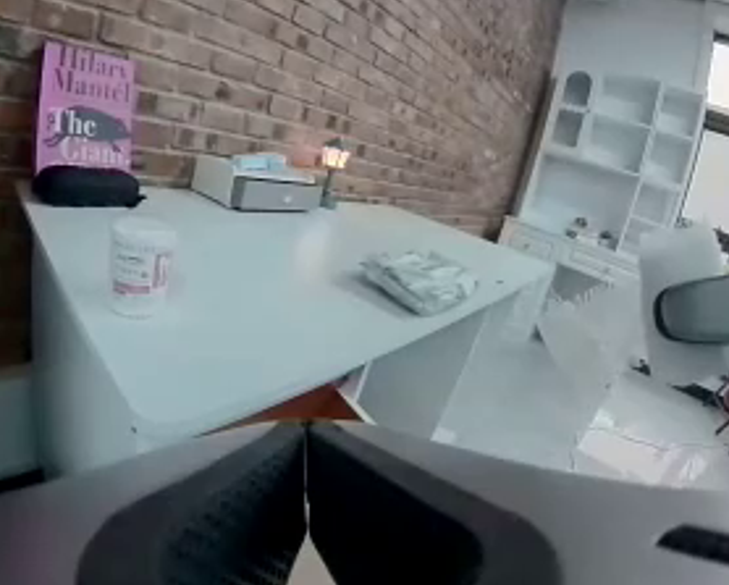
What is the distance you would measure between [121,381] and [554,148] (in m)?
3.110

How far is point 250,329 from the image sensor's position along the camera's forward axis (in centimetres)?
33.8

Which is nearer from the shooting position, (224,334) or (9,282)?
(224,334)

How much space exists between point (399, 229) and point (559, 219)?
2325mm

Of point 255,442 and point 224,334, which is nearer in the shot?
point 255,442

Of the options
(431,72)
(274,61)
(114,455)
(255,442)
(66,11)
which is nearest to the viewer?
(255,442)

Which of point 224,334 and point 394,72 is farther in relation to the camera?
point 394,72

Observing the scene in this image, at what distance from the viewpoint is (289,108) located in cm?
91.0

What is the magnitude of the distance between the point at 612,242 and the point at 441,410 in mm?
2388

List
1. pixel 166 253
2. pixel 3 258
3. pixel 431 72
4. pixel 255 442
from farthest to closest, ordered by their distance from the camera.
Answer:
pixel 431 72
pixel 3 258
pixel 166 253
pixel 255 442

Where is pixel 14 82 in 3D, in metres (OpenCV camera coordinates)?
(-0.539, -0.316, 0.416)

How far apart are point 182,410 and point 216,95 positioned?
0.731 meters

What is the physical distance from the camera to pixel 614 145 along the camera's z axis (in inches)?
100.71

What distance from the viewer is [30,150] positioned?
485 mm

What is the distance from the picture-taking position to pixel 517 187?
2.967 meters

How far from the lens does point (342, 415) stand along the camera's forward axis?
0.544 metres

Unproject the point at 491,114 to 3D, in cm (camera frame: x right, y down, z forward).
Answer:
(71.4, -94.7, 200.1)

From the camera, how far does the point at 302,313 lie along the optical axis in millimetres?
400

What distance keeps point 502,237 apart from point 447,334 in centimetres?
179.1

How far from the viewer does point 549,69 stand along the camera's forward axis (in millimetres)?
2685

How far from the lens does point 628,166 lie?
254.8cm

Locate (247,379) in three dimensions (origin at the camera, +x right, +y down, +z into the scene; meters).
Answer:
(-0.082, 0.064, 0.276)

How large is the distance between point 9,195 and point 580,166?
10.613 feet
